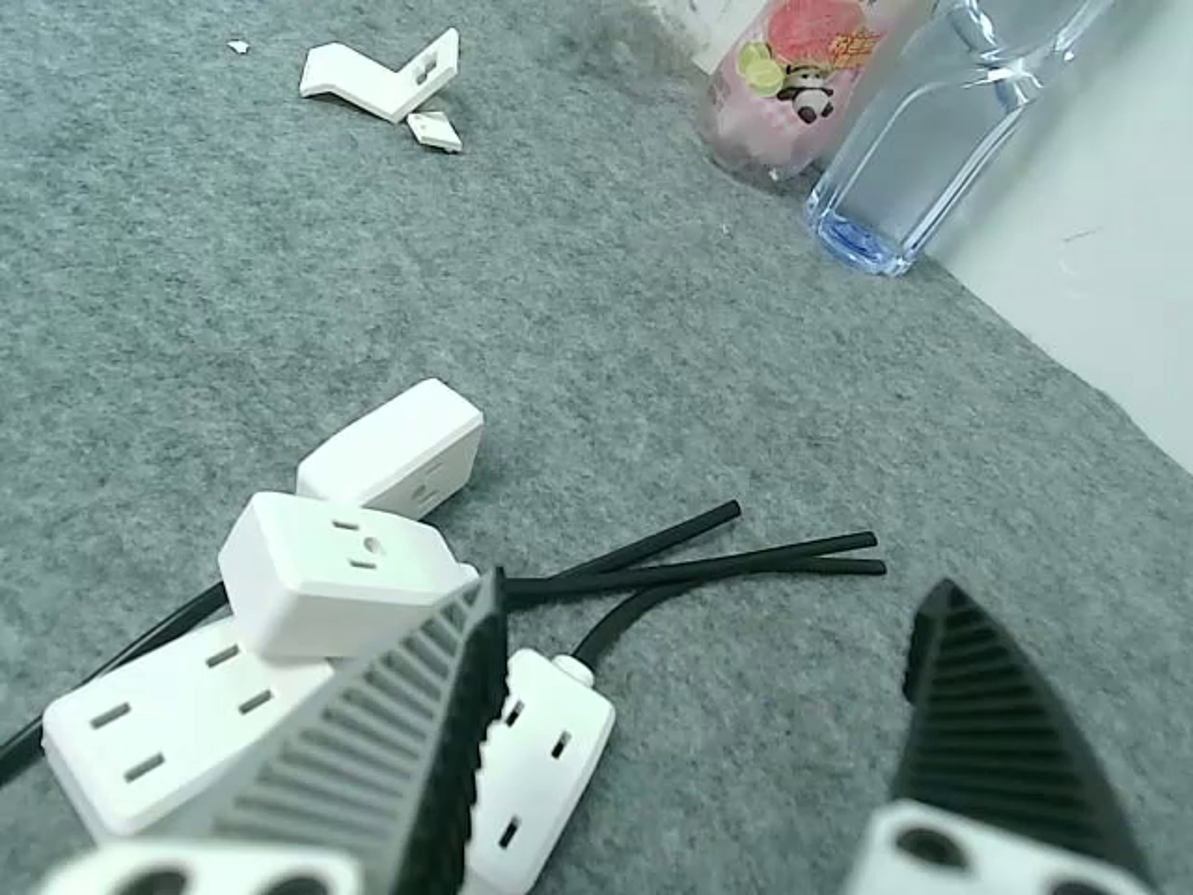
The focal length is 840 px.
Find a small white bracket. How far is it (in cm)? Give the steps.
Location: (338, 69)
Edges: (300, 90), (457, 71)
Apparent size = √((457 - 300)² + (90 - 71)²) = 158 px
Physical size ≈ 5.1 cm
Depth = focal length × physical size / apparent size = 840 × 5.1 / 158 = 27.1 cm
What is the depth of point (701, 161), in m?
0.341
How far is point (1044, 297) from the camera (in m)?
0.342
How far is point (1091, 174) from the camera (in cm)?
31.7
